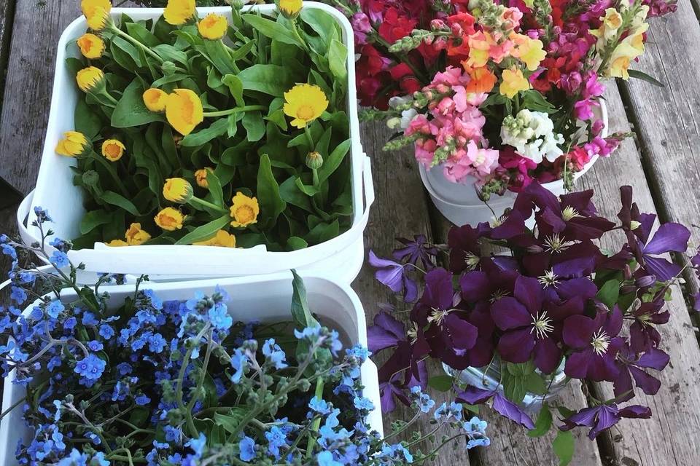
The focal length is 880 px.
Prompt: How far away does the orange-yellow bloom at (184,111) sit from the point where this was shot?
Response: That's 836mm.

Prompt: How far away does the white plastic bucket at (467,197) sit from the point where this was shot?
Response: That's 1021mm.

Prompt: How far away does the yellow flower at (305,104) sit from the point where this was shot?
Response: That's 840mm.

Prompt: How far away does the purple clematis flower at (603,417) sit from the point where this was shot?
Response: That's 840mm.

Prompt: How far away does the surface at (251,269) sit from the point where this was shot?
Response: That's 798mm.

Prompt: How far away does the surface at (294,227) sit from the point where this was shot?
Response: That's 890mm.

